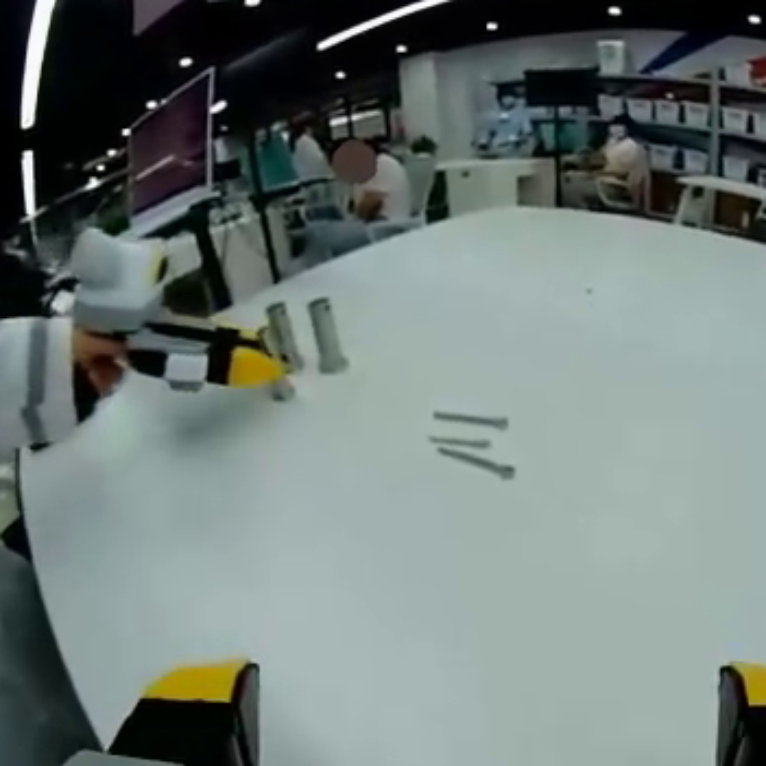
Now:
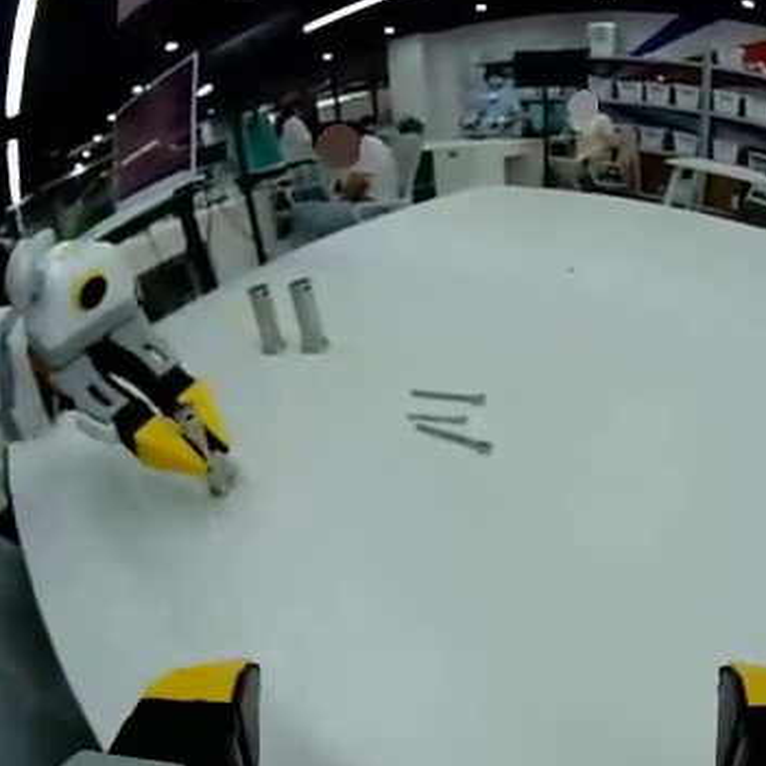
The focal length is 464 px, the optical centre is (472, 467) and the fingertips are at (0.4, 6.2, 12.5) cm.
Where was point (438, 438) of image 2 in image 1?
[459, 460]
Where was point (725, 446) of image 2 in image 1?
[741, 467]
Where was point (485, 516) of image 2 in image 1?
[505, 538]
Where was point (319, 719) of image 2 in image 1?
[320, 723]
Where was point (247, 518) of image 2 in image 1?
[258, 530]
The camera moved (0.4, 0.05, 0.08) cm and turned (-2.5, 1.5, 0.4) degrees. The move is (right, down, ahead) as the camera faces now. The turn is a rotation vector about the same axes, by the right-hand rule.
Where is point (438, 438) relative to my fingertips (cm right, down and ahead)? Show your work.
Match in image 1: (459, 460)
Lens distortion: small
With the camera's turn undone = (459, 460) rotated by (2.5, -1.5, -0.4) degrees = (447, 440)
Disparity in x = 447 - 438 = 9 px, too small to triangulate
Depth by eye: about 28.3 cm
Right of the camera = (x - centre x) * depth / focal length = (438 - 472) * 28.3 / 464 = -2.1 cm
Down from the camera = (y - centre y) * depth / focal length = (438 - 467) * 28.3 / 464 = -1.8 cm
From the fingertips = (right, down, depth) - fingertips = (-2.1, -1.8, 28.3) - (0.4, 6.2, 12.5) = (-2.5, -8.0, 15.8) cm
If I closed now, would that point be between the fingertips? no
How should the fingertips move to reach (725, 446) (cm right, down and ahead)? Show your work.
Match in image 1: (741, 467)
Lens distortion: too large to triangulate
Depth by eye: about 26.1 cm
Right of the camera: about 15.9 cm
Down from the camera: about -1.4 cm
From the fingertips = (right, down, depth) - fingertips = (15.9, -1.4, 26.1) - (0.4, 6.2, 12.5) = (15.5, -7.6, 13.6) cm
If I closed now, would that point be between the fingertips? no
